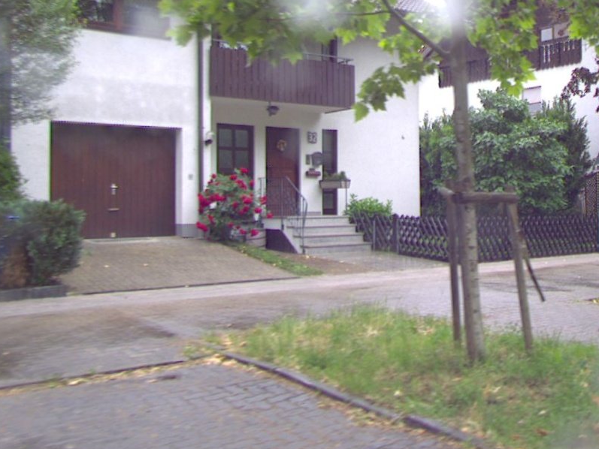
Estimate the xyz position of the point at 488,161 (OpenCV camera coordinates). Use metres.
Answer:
(4.34, -1.38, 16.64)

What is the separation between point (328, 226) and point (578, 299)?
26.6 feet

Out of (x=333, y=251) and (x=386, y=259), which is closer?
(x=386, y=259)

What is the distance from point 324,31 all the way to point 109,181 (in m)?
8.67

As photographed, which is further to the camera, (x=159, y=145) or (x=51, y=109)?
(x=159, y=145)

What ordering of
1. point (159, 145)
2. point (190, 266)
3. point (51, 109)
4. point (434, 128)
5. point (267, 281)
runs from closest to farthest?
point (267, 281) < point (190, 266) < point (51, 109) < point (159, 145) < point (434, 128)

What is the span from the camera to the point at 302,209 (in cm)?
1625

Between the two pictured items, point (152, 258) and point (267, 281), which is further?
point (152, 258)

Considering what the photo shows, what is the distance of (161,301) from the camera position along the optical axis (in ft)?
32.7

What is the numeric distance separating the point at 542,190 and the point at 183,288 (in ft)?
31.3

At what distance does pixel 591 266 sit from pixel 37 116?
9.65 meters

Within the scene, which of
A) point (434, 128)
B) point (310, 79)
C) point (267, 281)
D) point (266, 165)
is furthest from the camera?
point (434, 128)

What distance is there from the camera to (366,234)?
17.9 metres

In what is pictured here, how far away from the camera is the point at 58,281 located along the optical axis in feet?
35.1

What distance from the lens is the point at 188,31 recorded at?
6438 mm

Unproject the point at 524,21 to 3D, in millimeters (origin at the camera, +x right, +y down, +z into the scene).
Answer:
(2238, -1949, 7112)

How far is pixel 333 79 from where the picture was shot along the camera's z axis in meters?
17.3

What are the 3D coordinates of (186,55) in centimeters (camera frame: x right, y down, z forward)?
(-225, -332, 1552)

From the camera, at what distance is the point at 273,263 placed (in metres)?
13.6

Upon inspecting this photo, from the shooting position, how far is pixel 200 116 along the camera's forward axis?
51.2 ft

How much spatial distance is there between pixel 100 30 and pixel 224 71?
2527 millimetres

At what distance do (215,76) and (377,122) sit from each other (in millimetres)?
5450

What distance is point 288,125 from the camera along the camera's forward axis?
60.0 feet
